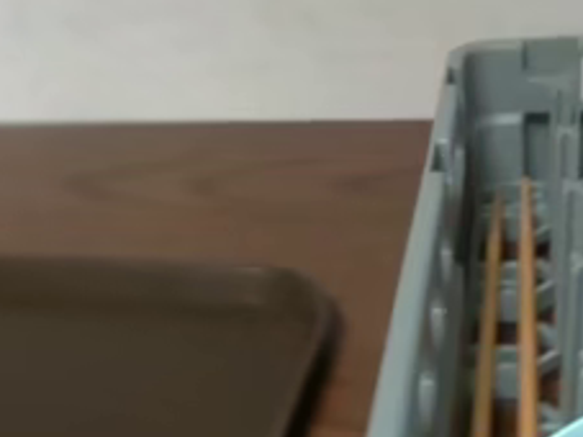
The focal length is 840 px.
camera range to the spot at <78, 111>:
0.702 m
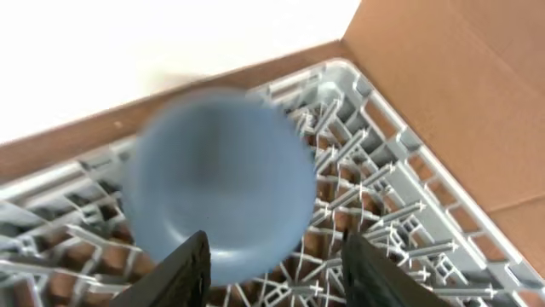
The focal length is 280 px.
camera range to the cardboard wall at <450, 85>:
0.415 m
